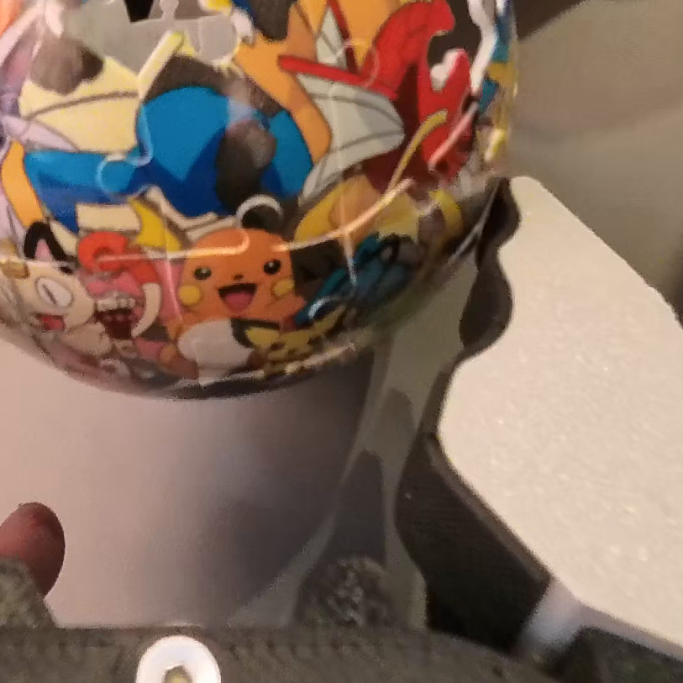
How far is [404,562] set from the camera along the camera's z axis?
0.192m

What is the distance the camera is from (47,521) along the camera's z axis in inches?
6.26

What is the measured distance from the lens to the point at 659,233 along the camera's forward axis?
0.193 m

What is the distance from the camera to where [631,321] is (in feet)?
0.320

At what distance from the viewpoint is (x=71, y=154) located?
0.070m

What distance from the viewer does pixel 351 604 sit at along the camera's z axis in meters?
0.064

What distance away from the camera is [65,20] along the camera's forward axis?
65 millimetres

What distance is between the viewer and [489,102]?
0.093 meters

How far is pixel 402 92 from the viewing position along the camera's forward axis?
8.0cm

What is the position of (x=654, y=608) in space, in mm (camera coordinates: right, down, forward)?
(24, 21, 70)
